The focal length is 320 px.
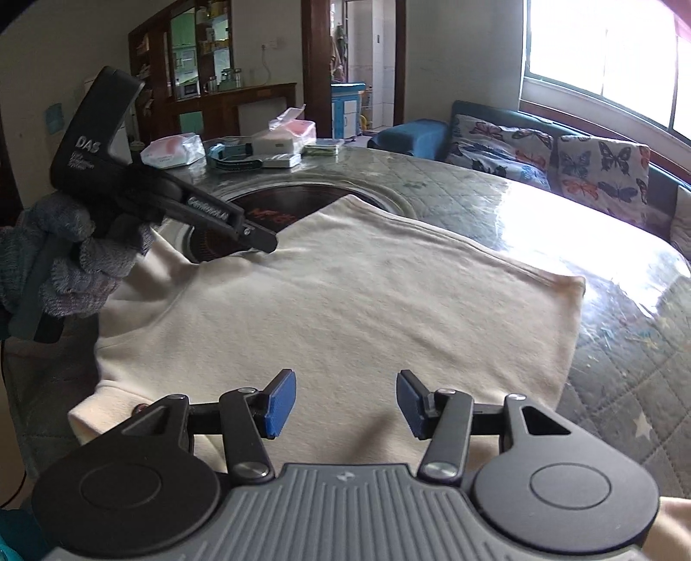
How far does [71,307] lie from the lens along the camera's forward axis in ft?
0.495

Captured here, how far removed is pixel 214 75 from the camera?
2541mm

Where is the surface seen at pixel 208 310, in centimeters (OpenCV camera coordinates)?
(-10.4, 0.8, 22.7)

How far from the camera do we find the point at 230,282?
0.256 metres

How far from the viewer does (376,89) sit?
373.4 cm

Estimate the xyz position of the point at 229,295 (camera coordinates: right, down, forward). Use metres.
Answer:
(-0.093, -0.003, 0.243)

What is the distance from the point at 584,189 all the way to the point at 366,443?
1913 mm

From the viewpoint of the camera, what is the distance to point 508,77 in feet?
4.774

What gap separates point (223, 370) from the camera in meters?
0.185

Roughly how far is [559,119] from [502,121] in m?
0.605

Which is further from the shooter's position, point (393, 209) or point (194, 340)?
point (393, 209)

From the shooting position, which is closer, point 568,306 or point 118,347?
point 118,347

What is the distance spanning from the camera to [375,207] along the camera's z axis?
0.366 meters

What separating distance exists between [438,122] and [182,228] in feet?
6.166

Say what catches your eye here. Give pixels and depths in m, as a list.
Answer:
- garment (367, 302): 0.235 m

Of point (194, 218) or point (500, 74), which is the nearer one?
point (194, 218)

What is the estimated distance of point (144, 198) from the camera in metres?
0.157

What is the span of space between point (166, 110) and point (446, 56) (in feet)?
11.160
